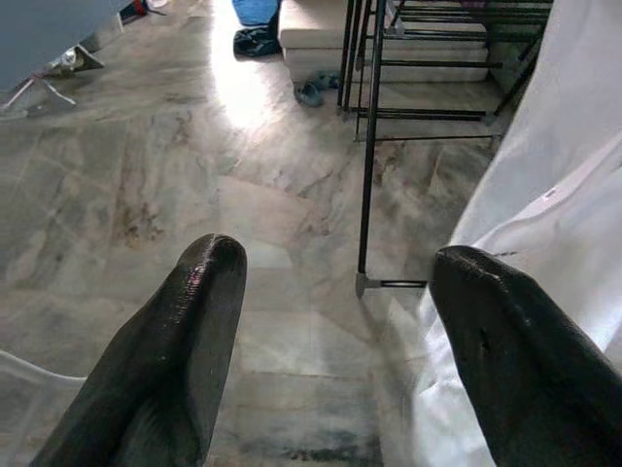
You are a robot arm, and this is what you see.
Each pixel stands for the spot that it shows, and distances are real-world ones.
the spot at 89,254 → the spot at 173,126 length:
55.3 cm
camera-to-spot at 241,418 distance:
71.7 cm
camera depth of the spot at 257,107:
141.0 cm
camera range to the spot at 89,254:
95.7 cm
